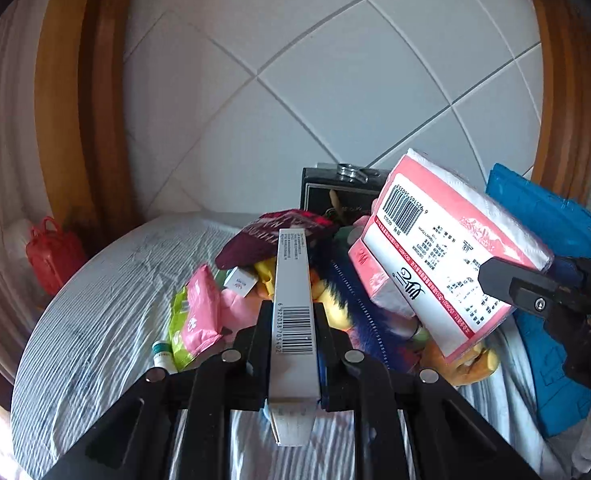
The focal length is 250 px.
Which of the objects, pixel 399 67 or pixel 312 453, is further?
pixel 399 67

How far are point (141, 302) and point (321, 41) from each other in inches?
29.99

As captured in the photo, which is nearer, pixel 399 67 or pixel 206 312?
pixel 206 312

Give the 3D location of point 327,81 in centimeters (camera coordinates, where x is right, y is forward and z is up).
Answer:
(8.7, 56.5, 42.8)

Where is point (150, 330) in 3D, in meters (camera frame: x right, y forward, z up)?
(-0.253, 0.357, -0.156)

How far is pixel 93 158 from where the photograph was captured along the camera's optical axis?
1.764 ft

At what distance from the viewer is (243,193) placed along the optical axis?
0.74 m

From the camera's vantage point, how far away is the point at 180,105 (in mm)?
590

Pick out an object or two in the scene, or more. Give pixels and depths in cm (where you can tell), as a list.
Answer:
- tissue pack (444,264)
- pink-green packet (194,316): 32.4 cm
- striped tablecloth (109,296): 41.0 cm
- maroon hat (274,231)

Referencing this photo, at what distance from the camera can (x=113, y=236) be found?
67.4 centimetres

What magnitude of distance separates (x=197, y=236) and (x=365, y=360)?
2.061ft

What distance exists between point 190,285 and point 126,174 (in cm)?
49.4

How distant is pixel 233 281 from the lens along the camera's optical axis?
1.100 ft

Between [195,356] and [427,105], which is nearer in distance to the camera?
[195,356]

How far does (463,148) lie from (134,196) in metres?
1.11

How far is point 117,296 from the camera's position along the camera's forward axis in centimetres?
41.1

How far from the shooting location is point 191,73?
541 mm

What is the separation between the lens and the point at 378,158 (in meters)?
0.67
